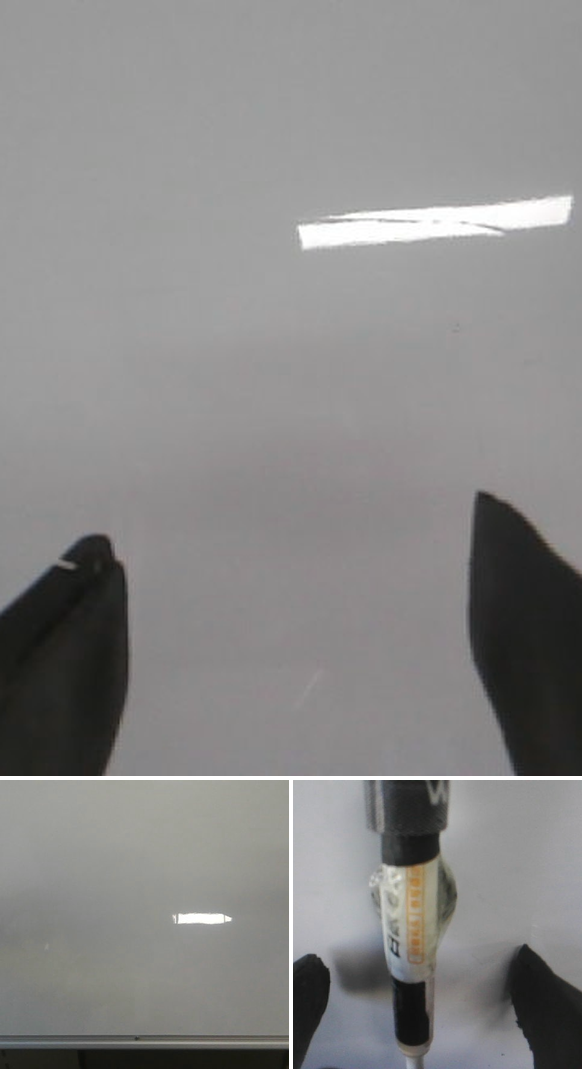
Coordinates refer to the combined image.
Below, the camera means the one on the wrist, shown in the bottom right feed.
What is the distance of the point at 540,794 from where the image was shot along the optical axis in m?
0.094

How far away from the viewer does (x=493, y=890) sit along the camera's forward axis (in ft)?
0.361

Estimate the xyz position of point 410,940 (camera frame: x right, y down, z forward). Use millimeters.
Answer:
(-8, 5, 88)

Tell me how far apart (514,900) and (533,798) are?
0.117 feet

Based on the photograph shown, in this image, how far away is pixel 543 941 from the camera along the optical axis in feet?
0.398

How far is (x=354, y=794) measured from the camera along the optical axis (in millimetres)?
91

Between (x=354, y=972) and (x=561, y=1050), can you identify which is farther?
(x=354, y=972)

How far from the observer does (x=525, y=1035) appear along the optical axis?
10.7cm

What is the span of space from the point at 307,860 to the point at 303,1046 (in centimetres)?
6.2

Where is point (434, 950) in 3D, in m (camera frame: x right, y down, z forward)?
(-0.001, 0.008, 0.094)

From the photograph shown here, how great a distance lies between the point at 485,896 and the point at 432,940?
32 millimetres

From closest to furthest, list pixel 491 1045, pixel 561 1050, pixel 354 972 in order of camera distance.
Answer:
pixel 561 1050
pixel 354 972
pixel 491 1045

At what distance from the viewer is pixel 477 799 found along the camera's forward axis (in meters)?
0.094

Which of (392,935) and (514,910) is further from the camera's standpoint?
(514,910)

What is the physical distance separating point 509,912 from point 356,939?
61mm

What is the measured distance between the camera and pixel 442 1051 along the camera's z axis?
0.503 feet

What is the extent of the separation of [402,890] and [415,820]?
0.062ft

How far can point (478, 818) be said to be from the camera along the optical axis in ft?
0.318

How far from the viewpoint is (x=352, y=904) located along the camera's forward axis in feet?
0.363

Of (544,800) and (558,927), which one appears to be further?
(558,927)

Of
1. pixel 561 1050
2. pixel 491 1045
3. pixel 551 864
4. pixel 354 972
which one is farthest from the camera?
pixel 491 1045

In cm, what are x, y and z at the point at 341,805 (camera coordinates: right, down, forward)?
(-3.1, -3.8, 9.3)

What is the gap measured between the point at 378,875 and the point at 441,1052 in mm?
100
